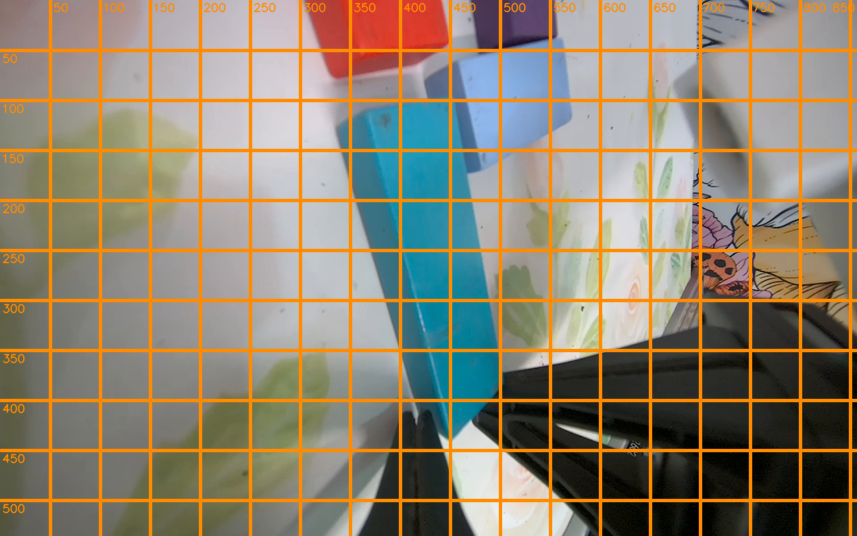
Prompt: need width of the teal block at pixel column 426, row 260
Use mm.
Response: Approximately 32 mm.

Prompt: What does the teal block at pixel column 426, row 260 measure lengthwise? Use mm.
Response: Approximately 90 mm.

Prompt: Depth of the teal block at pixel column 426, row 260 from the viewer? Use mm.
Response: Approximately 80 mm.

